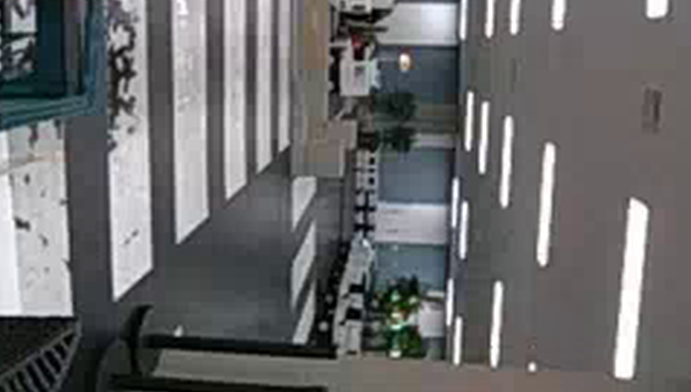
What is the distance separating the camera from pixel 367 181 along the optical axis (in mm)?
14249

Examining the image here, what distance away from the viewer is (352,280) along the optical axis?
431.73 inches

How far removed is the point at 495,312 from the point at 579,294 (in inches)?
147.16

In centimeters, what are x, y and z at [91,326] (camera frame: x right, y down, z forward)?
(-96.0, 49.0, 238.2)

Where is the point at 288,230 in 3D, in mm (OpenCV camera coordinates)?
(-614, 358, 6783)

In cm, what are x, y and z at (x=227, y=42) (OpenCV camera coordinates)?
(-76.3, -99.8, 397.0)

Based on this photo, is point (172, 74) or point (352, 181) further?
point (352, 181)

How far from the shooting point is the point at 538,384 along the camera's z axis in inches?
118.33

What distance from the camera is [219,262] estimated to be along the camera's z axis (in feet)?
13.449

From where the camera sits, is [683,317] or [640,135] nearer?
[683,317]

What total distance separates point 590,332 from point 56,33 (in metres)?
5.200

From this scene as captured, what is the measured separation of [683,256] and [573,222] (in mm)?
2069

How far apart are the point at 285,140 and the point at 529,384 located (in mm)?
3918

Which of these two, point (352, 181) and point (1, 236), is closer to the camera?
point (1, 236)

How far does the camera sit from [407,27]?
44.489ft

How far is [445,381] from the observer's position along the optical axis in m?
3.017

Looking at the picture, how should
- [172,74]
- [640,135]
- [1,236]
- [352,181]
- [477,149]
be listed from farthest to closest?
[352,181] > [477,149] > [640,135] > [172,74] > [1,236]

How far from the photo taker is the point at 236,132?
432.9 centimetres

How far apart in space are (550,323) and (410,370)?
359.7cm

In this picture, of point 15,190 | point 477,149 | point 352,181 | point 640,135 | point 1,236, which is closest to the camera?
point 1,236

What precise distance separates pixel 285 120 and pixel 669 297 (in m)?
3.801

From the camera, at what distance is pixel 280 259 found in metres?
6.347

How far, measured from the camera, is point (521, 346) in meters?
7.429
